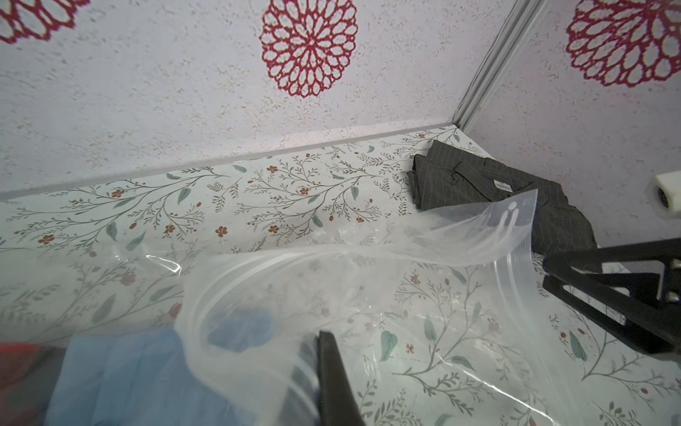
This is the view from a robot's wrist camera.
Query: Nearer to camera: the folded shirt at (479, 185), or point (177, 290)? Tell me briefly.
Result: Should be point (177, 290).
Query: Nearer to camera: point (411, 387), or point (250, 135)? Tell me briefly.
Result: Should be point (411, 387).
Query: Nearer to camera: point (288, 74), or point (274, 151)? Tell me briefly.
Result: Should be point (288, 74).
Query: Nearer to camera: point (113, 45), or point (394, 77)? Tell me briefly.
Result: Should be point (113, 45).
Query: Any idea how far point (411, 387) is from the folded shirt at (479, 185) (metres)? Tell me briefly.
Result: ~0.353 meters
